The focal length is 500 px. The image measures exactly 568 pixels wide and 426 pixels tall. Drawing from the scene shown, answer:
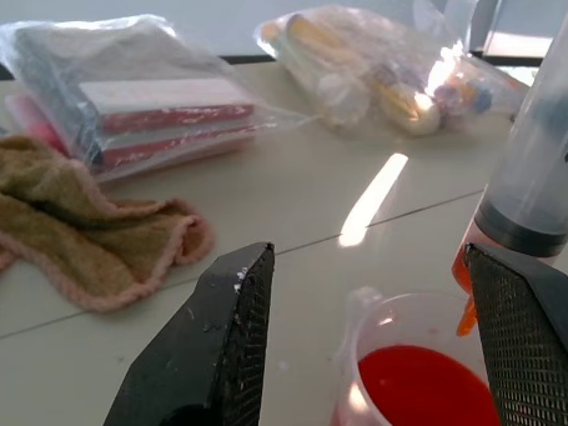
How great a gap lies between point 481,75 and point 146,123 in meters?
0.447

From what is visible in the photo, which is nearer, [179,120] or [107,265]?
[107,265]

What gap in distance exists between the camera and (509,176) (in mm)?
187

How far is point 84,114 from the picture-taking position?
431mm

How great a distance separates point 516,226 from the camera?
190mm

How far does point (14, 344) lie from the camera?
0.311 meters

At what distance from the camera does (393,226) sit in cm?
45.8

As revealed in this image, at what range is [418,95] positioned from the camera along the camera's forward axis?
1.948 feet

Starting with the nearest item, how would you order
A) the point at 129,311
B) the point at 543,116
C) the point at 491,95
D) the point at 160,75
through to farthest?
1. the point at 543,116
2. the point at 129,311
3. the point at 160,75
4. the point at 491,95

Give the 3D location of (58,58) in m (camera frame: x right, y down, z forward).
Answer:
(-0.221, -0.152, 0.499)

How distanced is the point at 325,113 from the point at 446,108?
6.23 inches

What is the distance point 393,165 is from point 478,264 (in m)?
0.462

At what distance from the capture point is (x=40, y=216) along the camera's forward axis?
376 millimetres

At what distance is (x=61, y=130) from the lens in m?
0.450

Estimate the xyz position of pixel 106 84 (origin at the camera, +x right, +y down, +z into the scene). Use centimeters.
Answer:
(-16.3, -11.9, 46.7)

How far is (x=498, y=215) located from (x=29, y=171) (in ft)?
1.126

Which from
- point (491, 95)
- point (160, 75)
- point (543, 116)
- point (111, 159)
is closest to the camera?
point (543, 116)

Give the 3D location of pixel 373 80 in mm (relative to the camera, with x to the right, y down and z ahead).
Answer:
(109, -161, 591)

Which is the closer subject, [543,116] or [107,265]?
[543,116]

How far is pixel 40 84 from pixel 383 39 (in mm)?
416

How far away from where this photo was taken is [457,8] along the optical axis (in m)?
0.750

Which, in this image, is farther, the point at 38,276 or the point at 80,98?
the point at 80,98

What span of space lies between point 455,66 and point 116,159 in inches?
17.01
